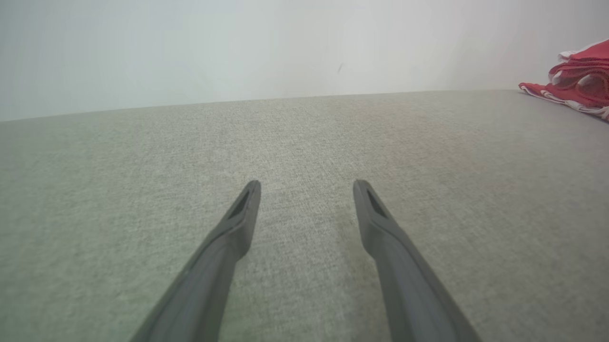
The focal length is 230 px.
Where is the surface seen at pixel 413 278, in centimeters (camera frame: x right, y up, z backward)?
(3.0, -2.7, -6.4)

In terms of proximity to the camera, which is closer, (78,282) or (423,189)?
(78,282)

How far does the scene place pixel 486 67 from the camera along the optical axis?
1.842 feet

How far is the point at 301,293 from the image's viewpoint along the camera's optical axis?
8.6 cm

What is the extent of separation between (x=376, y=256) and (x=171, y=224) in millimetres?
92

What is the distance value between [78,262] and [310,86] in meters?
0.442

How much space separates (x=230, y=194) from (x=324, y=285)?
0.223 ft

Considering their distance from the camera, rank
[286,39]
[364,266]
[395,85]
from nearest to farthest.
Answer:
1. [364,266]
2. [286,39]
3. [395,85]

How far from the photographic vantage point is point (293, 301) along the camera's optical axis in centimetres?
8.4

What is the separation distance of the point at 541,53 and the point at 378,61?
0.525 metres

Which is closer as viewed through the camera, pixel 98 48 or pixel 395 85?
pixel 98 48

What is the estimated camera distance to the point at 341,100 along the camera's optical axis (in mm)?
274

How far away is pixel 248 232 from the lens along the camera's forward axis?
85mm

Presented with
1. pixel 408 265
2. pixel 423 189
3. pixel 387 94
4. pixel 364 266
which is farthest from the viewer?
pixel 387 94

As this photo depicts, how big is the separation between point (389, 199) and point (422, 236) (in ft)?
0.087

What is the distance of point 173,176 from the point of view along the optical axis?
0.441 feet

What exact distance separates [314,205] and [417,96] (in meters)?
0.278

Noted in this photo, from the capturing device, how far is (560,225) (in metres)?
0.121

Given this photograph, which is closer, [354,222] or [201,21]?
[354,222]

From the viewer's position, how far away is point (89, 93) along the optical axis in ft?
1.151

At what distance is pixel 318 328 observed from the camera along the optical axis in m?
0.078

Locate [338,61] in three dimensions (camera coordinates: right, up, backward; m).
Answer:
(0.065, 0.234, -0.445)

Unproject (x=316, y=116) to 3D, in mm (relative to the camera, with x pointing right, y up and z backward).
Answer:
(12, 63, -223)
